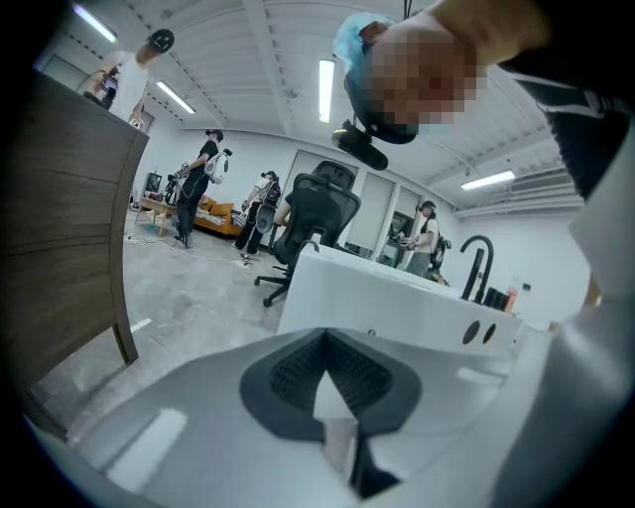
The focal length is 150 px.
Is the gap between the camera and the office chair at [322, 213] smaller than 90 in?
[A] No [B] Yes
[B] Yes
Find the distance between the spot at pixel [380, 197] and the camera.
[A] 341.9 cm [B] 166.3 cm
[A] 341.9 cm
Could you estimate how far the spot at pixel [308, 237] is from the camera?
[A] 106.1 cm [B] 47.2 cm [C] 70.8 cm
[A] 106.1 cm
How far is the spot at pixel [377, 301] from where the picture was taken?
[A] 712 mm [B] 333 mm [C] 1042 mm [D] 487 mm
[B] 333 mm
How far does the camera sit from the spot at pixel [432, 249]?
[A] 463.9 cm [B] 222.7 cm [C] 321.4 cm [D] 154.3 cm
[D] 154.3 cm
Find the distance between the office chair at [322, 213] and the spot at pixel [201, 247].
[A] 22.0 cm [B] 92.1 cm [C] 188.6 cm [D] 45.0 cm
[C] 188.6 cm
